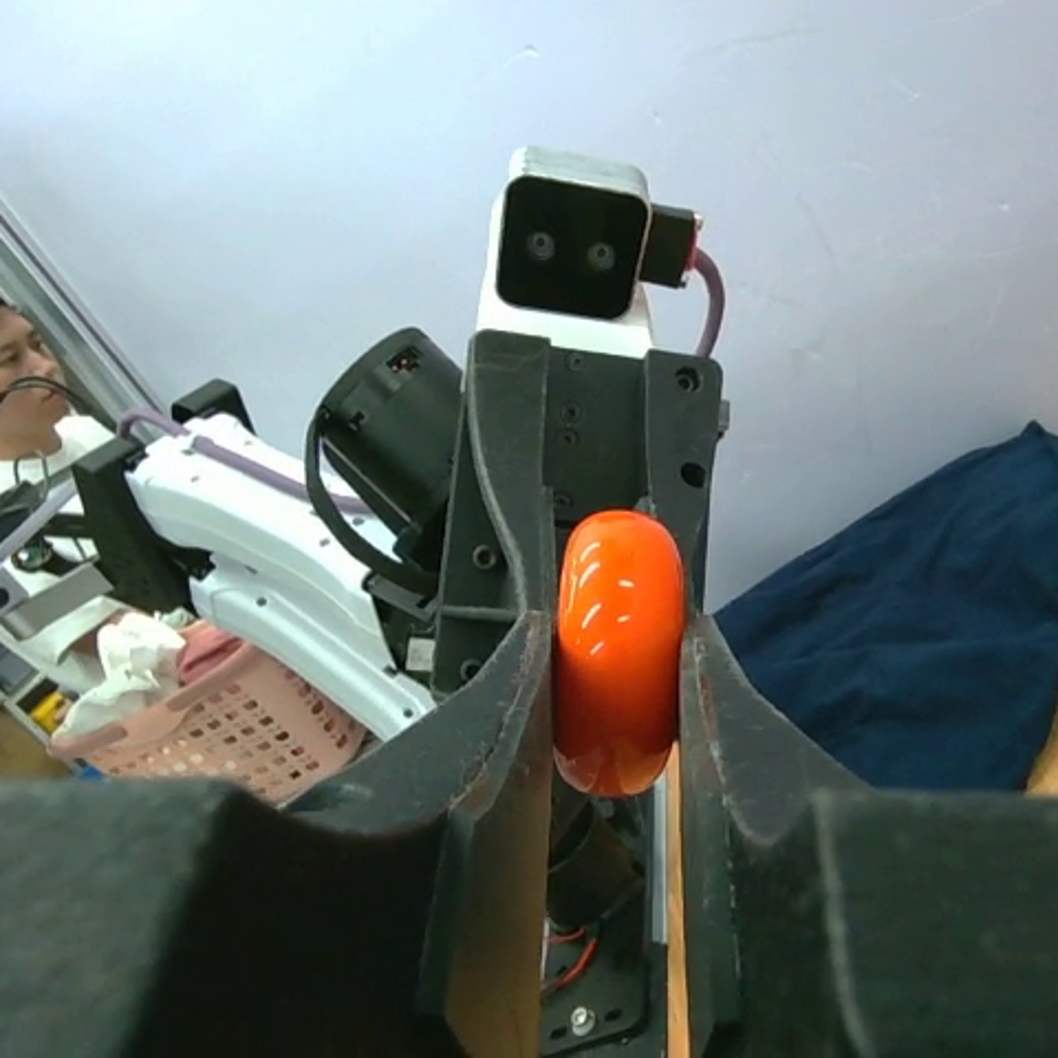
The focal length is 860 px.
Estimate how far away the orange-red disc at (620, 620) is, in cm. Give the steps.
Physical size ≈ 4.6 cm
Edges: (609, 796), (627, 513)
Size in the image = √((627 - 609)² + (796 - 513)²) = 284 px
Distance = focal length × physical size / size in the image = 860 × 4.6 / 284 = 13.9 cm
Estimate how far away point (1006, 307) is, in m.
0.692
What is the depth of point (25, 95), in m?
0.624
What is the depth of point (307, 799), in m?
0.071
